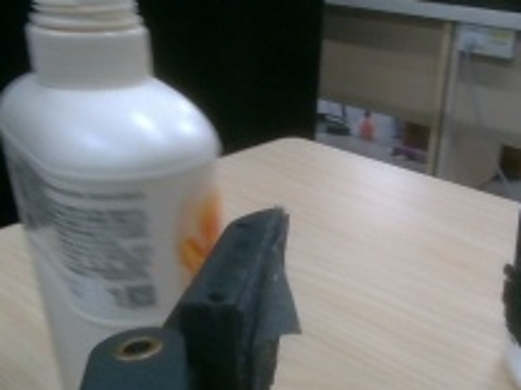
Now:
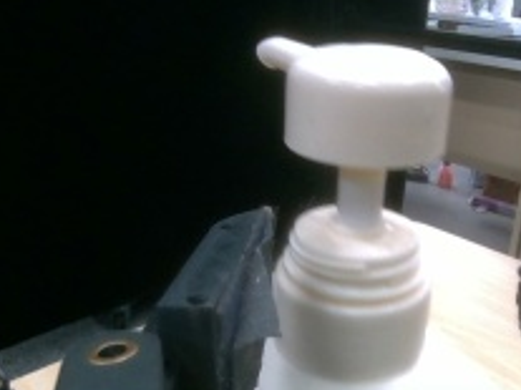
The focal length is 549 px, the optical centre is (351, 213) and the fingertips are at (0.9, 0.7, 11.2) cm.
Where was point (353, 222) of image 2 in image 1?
out of view
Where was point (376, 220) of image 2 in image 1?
out of view
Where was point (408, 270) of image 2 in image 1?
[113, 11]
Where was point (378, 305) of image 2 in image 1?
[86, 32]
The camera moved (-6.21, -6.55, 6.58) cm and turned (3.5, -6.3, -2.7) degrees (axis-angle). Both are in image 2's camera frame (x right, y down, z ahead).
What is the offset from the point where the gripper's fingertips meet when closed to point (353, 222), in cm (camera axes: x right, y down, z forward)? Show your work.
In image 1: out of view, so can't triangulate
Depth ≈ 11.2 cm
Right of the camera = (x − centre x) × depth / focal length = (353 − 351) × 11.2 / 549 = 0.0 cm
Down from the camera = (y − centre y) × depth / focal length = (222 − 213) × 11.2 / 549 = 0.2 cm
Offset = (right, down, depth) − fingertips = (0.0, 0.2, 11.2) − (0.9, 0.7, 11.2) = (-0.9, -0.5, 0.0) cm
If I closed now, would that point be between the fingertips? yes
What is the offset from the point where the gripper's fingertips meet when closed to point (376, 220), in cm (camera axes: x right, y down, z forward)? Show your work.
In image 1: out of view, so can't triangulate
Depth ≈ 11.3 cm
Right of the camera = (x − centre x) × depth / focal length = (376 − 351) × 11.3 / 549 = 0.5 cm
Down from the camera = (y − centre y) × depth / focal length = (220 − 213) × 11.3 / 549 = 0.1 cm
Offset = (right, down, depth) − fingertips = (0.5, 0.1, 11.3) − (0.9, 0.7, 11.2) = (-0.4, -0.6, 0.1) cm
If I closed now, would that point be between the fingertips? yes
